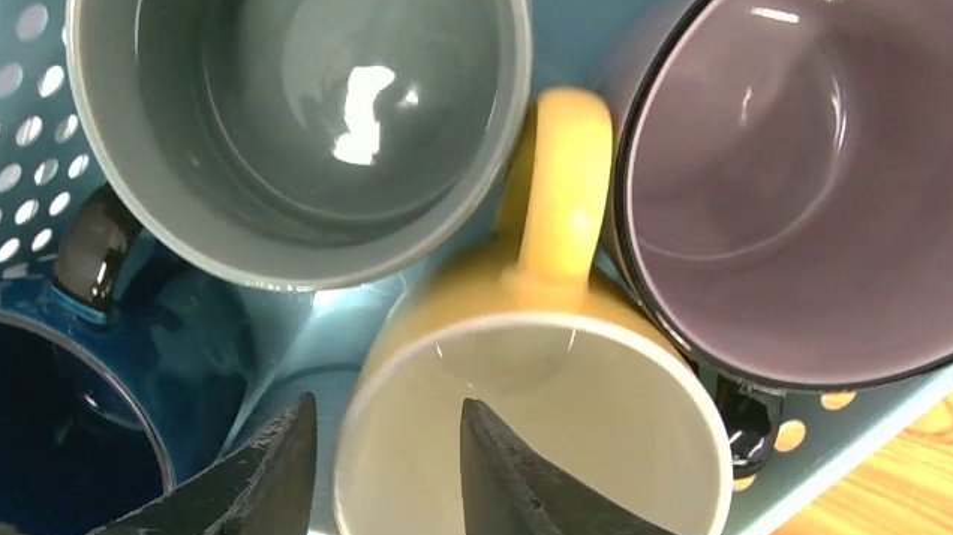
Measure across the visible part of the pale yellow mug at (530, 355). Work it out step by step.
Physical span: about 6.2 cm
Endpoints: (341, 425), (639, 315)
Apparent span = sqrt((639 - 341)^2 + (425 - 315)^2) = 318 px
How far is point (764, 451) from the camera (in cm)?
14.8
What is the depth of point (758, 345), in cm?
13.7
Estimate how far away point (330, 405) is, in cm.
22.1
